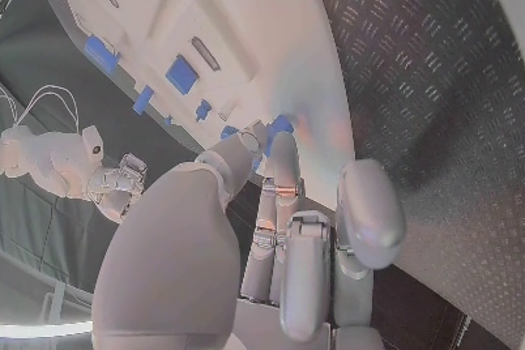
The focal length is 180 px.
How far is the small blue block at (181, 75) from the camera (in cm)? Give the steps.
True span ≈ 2.1 cm
Edge pixels: (171, 65), (192, 85)
Apparent span = sqrt((192 - 171)^2 + (85 - 65)^2) = 29 px
Depth = focal length * true span / apparent span = 180 * 2.1 / 29 = 13.0 cm
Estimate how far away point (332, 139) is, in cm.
10.8
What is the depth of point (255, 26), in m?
0.073
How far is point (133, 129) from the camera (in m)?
0.816
